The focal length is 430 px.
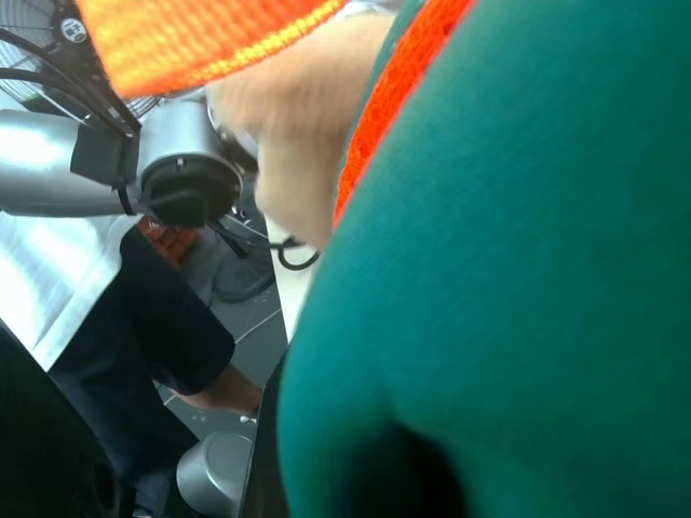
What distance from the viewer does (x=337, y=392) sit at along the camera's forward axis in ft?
0.199

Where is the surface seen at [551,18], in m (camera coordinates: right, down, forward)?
(0.025, -0.028, 0.049)

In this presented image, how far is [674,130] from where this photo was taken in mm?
46

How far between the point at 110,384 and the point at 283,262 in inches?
13.36

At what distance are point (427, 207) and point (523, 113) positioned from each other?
0.016 m

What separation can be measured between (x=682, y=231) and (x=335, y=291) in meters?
0.042

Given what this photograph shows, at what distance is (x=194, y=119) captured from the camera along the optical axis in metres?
0.259

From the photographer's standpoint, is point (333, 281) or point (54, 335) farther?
point (54, 335)

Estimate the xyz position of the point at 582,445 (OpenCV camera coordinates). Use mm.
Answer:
(31, 24, 54)

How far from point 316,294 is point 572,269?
3.4cm

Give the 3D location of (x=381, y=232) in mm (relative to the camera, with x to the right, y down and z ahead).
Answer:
(6, -4, 58)

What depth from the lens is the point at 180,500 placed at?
40.8 centimetres

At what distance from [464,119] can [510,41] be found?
10 mm

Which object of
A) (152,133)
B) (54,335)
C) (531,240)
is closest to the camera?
(531,240)

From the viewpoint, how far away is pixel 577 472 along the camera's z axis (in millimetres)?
55

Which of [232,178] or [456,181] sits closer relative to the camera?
[456,181]

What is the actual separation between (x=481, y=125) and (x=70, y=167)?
0.287 metres

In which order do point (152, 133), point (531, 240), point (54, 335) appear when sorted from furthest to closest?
1. point (54, 335)
2. point (152, 133)
3. point (531, 240)

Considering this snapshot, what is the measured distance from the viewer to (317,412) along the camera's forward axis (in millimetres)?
62

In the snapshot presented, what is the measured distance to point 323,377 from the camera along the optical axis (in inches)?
2.43

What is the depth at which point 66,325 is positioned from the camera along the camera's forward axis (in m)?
0.546

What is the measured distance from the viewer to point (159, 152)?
0.821ft

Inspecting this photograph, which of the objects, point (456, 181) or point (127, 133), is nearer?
point (456, 181)
